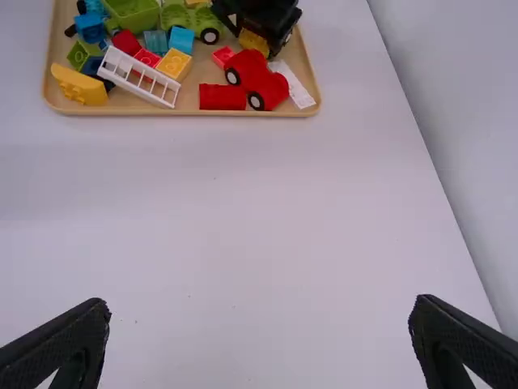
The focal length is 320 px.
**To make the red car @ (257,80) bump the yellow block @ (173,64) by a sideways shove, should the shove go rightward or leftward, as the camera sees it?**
leftward

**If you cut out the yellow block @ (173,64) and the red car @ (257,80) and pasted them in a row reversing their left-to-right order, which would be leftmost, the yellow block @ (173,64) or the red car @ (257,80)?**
the red car

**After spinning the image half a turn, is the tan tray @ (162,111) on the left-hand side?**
no

